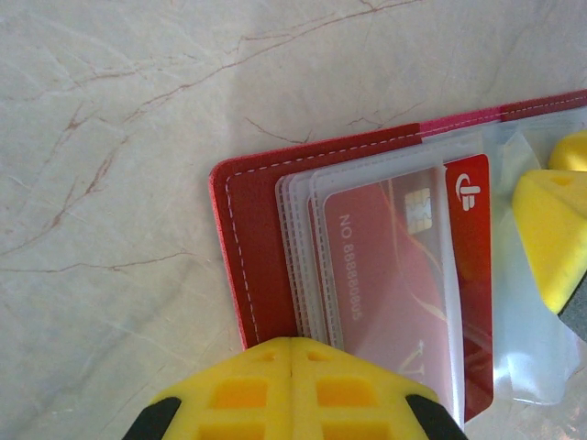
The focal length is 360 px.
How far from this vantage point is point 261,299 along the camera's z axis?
8.6cm

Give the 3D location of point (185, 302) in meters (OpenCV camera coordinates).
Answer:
(-0.024, 0.019, 0.082)

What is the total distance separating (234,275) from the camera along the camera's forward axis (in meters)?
0.085

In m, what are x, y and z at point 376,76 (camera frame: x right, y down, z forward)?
(0.024, -0.039, 0.096)

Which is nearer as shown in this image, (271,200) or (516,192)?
(271,200)

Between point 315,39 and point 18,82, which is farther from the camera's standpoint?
point 315,39

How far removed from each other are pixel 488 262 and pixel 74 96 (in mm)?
110

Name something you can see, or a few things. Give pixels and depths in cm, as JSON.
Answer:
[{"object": "counter", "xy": [111, 183], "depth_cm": 7.2}, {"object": "card holder", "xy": [240, 248], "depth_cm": 8.3}]

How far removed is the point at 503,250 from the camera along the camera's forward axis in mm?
124

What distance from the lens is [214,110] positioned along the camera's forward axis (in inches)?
3.09

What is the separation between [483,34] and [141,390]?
139mm

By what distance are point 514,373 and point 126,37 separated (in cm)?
17.4

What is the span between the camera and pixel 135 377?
80 mm

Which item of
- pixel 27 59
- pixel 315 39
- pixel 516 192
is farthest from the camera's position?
pixel 516 192

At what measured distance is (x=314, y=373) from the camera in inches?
2.78

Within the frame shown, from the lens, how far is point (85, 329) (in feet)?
0.242

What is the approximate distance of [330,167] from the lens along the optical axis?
0.268 feet
